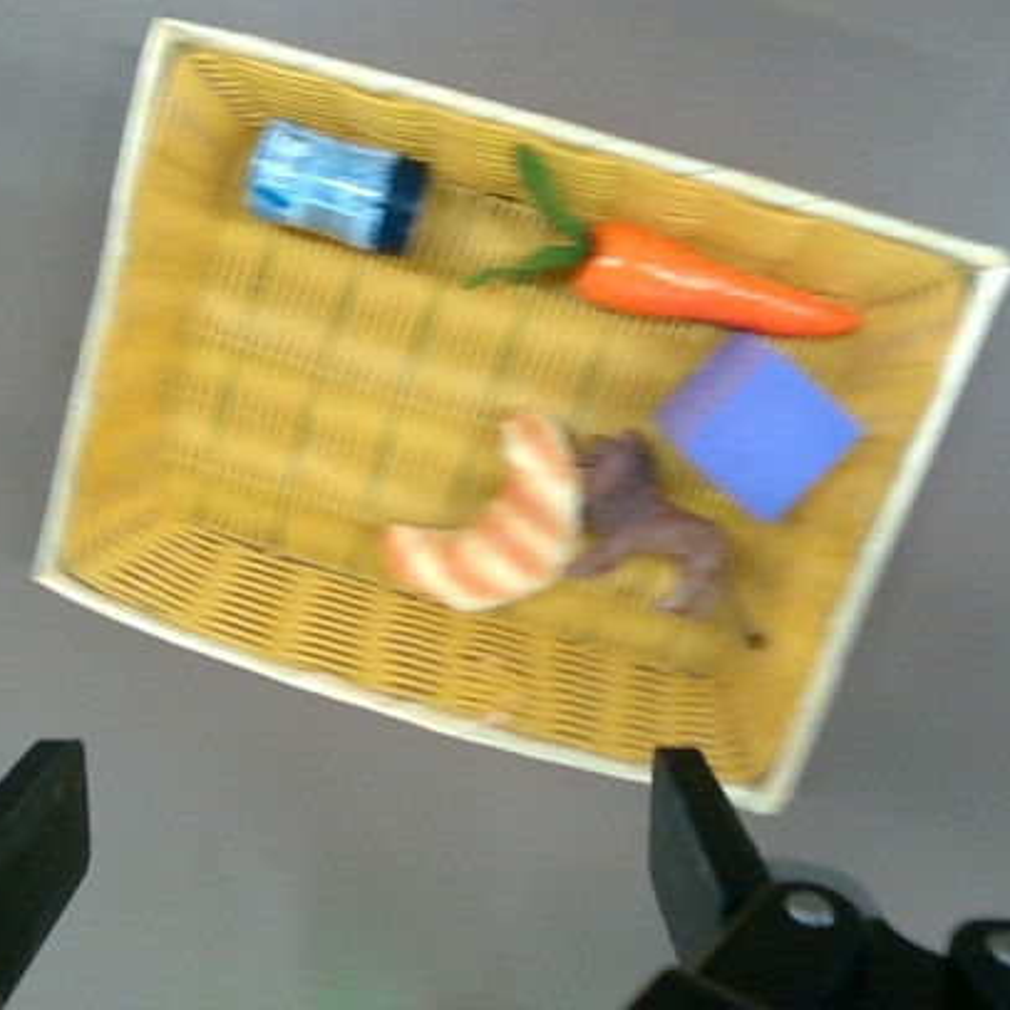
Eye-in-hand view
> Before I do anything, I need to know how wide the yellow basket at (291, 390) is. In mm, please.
About 387 millimetres
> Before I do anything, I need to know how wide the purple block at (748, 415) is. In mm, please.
About 76 millimetres
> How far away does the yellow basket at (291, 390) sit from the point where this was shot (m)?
About 0.510 metres
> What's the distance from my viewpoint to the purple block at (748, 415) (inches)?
About 17.3 inches
